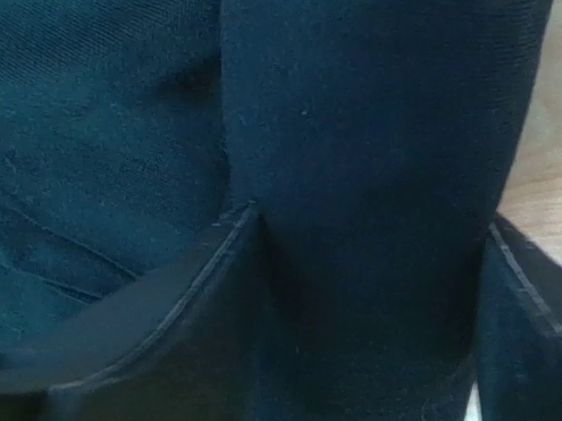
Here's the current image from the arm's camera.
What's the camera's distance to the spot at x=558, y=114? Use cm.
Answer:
13.7 cm.
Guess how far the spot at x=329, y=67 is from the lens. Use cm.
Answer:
11.1 cm.
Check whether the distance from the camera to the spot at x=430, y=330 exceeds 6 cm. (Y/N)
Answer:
Y.
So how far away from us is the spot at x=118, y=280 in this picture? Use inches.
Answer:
7.6 in.
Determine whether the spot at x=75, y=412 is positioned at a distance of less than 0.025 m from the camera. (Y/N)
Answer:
N.
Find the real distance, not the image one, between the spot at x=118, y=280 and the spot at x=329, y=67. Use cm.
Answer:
10.3 cm.
